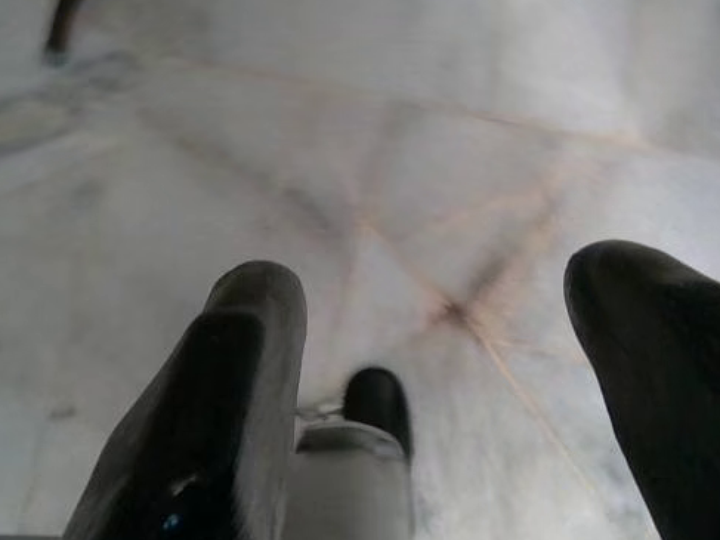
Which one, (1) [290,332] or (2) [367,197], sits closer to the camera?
(1) [290,332]

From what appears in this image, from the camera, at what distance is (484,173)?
0.644 meters

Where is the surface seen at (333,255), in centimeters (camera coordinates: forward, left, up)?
(65.4, 2.9, 1.6)

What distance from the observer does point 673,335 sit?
2.73 inches

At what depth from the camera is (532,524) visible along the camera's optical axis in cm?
60.6

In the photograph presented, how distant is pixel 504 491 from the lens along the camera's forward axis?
612mm

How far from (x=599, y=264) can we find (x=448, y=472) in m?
0.569

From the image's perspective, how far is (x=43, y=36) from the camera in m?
0.833

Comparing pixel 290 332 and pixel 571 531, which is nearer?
pixel 290 332

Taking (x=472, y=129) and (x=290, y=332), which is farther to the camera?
(x=472, y=129)

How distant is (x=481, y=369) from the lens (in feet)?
2.051

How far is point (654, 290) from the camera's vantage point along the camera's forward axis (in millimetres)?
77

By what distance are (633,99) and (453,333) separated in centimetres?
31.9

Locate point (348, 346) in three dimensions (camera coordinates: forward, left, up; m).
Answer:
(0.643, 0.012, -0.083)

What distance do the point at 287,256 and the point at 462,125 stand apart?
0.239 metres

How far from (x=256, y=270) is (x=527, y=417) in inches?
22.54

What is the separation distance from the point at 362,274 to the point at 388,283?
1.14 inches

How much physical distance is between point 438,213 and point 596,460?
303mm

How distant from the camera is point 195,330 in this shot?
0.073 meters

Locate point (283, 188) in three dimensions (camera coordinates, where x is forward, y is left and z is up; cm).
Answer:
(66.9, 8.5, 9.0)

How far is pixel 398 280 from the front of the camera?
2.111 feet
